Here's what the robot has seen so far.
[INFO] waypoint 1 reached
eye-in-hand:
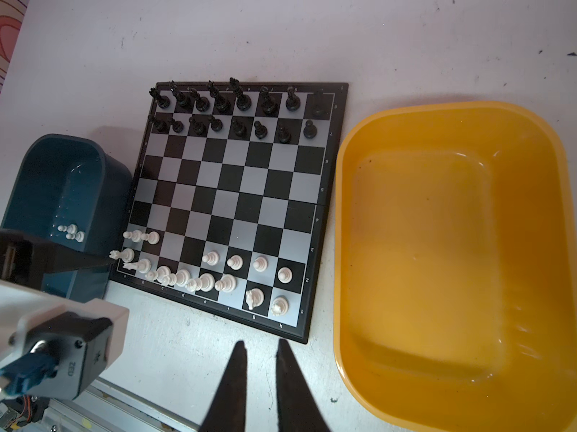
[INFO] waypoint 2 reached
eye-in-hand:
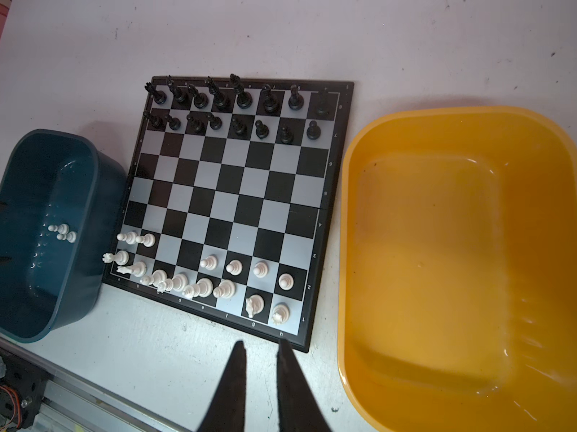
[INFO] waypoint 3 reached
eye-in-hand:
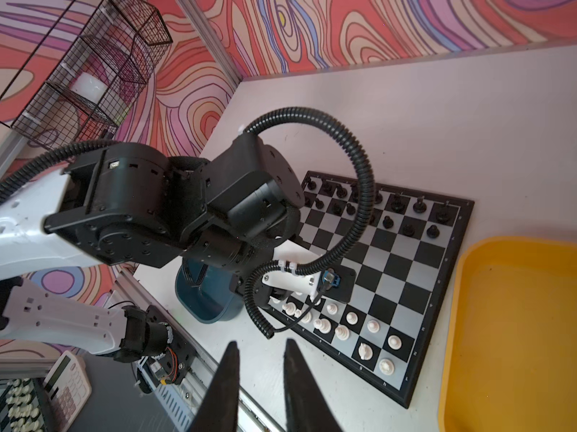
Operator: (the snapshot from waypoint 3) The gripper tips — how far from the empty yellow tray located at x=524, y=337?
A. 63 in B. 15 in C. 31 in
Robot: B.
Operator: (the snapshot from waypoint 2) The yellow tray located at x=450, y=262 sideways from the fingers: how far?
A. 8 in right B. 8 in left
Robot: A.
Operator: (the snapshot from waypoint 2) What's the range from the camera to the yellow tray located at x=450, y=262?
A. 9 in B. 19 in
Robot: A.
